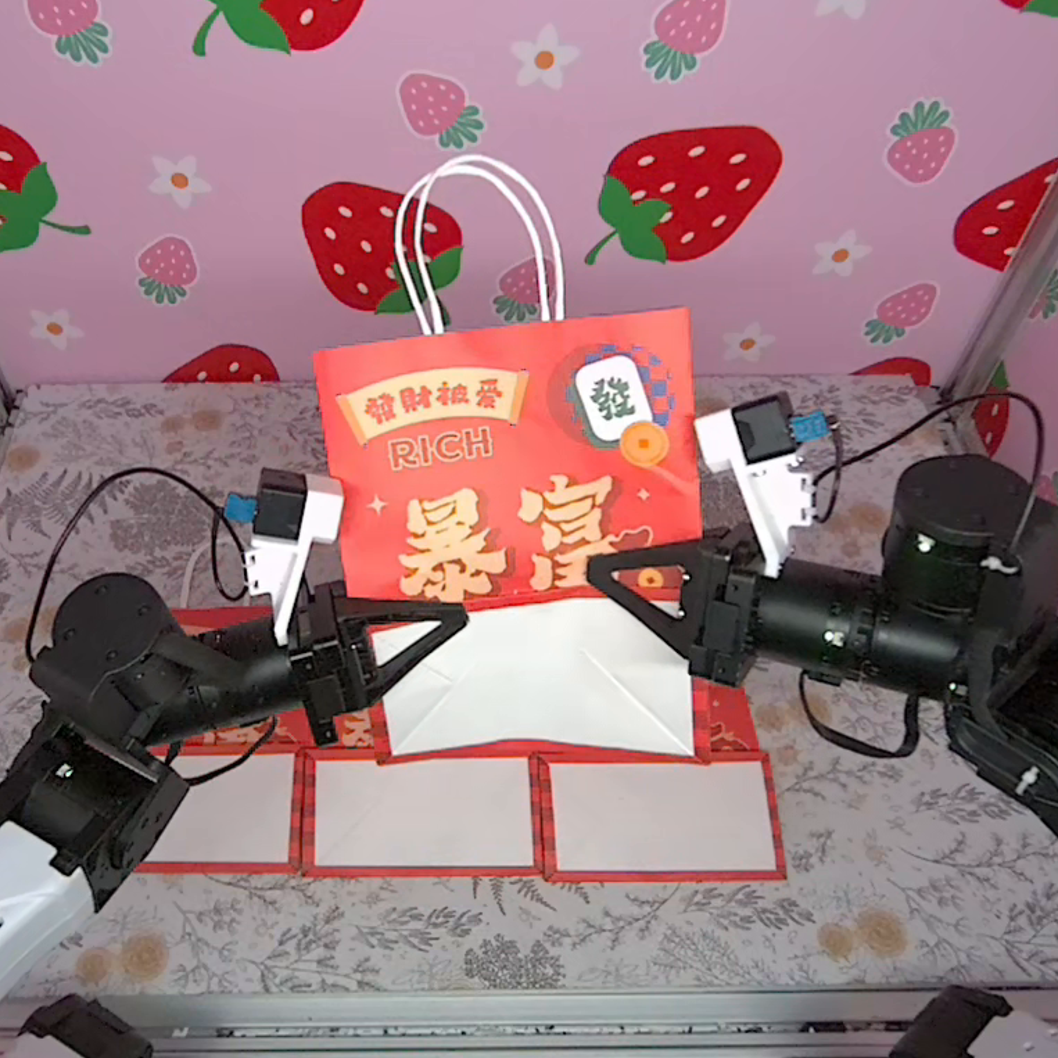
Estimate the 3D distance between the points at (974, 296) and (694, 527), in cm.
79.9
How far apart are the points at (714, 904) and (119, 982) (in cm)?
49.7
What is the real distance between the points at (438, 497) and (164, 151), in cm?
63.6
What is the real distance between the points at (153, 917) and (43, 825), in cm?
38.2
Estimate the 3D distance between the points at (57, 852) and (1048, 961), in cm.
79.4
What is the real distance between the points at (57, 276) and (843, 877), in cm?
99.8
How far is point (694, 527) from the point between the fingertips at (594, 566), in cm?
6.3
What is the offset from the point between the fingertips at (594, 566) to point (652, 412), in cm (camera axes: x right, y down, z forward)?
2.4, -8.7, -4.5
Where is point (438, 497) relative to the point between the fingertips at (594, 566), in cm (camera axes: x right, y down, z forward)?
-9.2, -4.1, -1.6
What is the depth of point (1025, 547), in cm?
42.6
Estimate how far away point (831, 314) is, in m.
1.186
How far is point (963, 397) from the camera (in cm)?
126.0
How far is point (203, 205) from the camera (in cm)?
107.4
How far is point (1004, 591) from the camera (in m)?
0.439
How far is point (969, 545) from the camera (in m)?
0.438
